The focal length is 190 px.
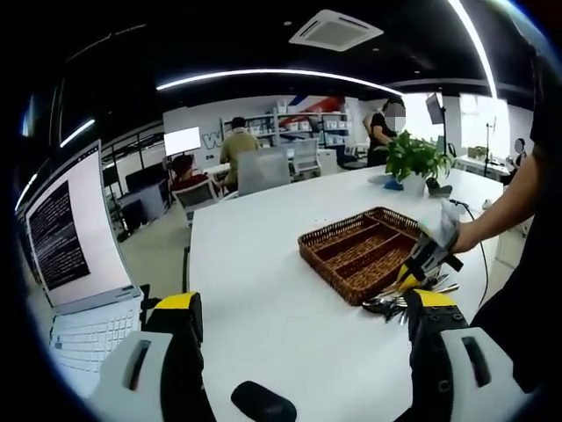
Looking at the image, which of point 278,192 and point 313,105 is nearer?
point 278,192

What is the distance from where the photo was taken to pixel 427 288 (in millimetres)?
323

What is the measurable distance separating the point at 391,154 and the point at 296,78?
18.442 feet

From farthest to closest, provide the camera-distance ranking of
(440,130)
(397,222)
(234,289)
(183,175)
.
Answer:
(440,130)
(183,175)
(397,222)
(234,289)

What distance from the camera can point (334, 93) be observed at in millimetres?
5769

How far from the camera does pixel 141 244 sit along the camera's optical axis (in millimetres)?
2303

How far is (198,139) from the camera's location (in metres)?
2.79

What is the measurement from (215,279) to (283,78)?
6.10 m

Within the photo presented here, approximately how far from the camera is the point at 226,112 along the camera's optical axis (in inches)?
193.32

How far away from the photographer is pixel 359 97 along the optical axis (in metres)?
6.01

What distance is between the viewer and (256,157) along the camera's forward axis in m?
1.58

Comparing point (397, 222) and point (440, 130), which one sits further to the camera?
point (440, 130)

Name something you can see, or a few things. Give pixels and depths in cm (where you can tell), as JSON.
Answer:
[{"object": "potted plant", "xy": [413, 163], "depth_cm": 75.9}, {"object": "open laptop", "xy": [75, 264]}]

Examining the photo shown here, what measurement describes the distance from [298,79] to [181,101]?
3.79m

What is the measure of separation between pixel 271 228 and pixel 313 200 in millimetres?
316

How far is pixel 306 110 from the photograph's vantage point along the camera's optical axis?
5783mm

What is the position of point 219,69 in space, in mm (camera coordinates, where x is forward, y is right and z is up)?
(3022, -1847, 3398)

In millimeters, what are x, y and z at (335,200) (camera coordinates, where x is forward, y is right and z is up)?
(890, 182, 74)
